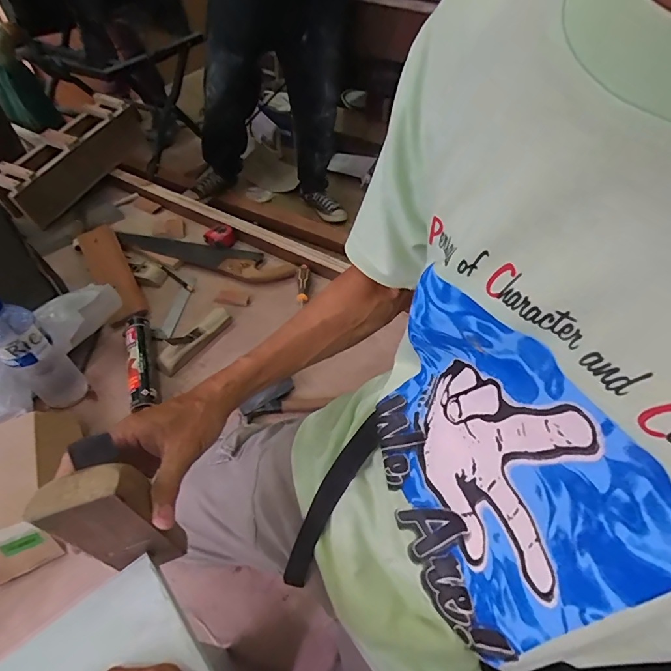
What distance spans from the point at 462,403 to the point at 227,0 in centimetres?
140.5

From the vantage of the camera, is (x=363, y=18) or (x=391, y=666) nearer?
(x=391, y=666)

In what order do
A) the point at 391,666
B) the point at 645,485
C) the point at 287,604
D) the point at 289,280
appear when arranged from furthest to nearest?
the point at 289,280, the point at 287,604, the point at 391,666, the point at 645,485

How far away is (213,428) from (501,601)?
254 mm

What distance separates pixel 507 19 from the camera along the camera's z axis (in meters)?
0.189

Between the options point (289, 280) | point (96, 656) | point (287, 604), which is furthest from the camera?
point (289, 280)

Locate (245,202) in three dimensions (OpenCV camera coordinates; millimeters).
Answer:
(-426, -626, 1924)

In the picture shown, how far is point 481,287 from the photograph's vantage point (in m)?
0.212

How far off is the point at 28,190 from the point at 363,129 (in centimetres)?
141.3

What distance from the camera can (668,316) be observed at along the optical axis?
0.440ft

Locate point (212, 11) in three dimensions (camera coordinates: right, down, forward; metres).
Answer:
(-0.353, -0.932, 1.172)

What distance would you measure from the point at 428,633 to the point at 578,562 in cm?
19.8

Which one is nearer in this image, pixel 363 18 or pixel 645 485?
pixel 645 485

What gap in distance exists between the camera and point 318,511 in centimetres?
40.8

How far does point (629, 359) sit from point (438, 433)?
6.90 inches

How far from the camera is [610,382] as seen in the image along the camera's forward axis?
15.9 centimetres

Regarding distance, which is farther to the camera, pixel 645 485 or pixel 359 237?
pixel 359 237

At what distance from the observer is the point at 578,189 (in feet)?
0.505

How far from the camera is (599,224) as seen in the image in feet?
0.486

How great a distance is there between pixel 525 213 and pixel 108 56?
167.6 centimetres

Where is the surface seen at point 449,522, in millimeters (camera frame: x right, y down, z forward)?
(83, 135, 296)

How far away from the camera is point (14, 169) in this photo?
1030mm

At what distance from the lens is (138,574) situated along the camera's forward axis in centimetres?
32.3
